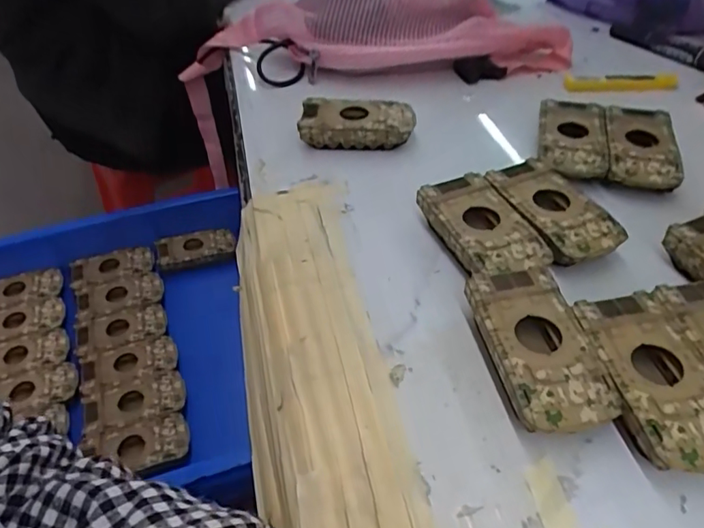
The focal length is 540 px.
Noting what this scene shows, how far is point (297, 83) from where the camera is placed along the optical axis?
54.9 cm

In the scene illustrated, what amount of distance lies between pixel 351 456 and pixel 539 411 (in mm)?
93

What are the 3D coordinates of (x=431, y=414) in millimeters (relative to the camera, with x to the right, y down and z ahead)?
(42, 79, 283)

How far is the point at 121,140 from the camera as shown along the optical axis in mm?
852

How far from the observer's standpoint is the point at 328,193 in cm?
41.7

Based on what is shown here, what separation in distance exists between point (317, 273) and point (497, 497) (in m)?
0.165

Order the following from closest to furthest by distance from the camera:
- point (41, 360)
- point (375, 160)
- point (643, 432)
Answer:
point (643, 432), point (375, 160), point (41, 360)

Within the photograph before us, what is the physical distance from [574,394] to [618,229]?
135 mm

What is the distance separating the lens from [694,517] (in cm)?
24.3

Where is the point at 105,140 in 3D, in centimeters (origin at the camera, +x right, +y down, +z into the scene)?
(-40.4, -20.2, 87.2)

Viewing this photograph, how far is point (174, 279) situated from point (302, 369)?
42.6 cm

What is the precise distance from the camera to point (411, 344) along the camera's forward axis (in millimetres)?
315

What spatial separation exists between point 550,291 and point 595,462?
93 mm

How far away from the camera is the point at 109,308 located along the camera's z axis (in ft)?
2.021

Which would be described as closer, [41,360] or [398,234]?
[398,234]

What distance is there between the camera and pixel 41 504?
0.691 feet

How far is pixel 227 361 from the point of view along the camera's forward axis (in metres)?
0.590

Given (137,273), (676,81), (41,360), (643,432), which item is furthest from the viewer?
(137,273)

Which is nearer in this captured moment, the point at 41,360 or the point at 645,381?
the point at 645,381

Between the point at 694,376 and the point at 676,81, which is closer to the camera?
the point at 694,376

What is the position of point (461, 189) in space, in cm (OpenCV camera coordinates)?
(7.6, -5.2, 37.5)

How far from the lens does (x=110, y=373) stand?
0.559 metres

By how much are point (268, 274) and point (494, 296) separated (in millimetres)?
144
